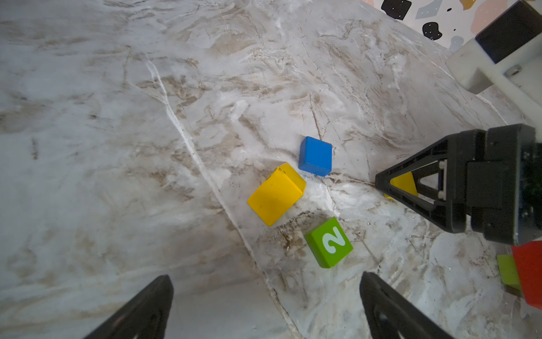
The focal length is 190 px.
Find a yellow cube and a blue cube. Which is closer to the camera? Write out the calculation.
Yellow cube: pixel (281, 189), depth ≈ 15.8 cm
Blue cube: pixel (317, 151), depth ≈ 19.2 cm
Depths: 15.8 < 19.2
Answer: yellow cube
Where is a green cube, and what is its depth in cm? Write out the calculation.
Position in the image: (330, 245)
Edges: (313, 253), (345, 234)
Span in the image = √((345 - 313)² + (253 - 234)²) = 37 px
Real span ≈ 3.2 cm
Depth = focal length · real span / span in the image = 190 · 3.2 / 37 = 16.4 cm
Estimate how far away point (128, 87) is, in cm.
17.7
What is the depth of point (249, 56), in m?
0.23
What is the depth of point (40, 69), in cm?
16.1
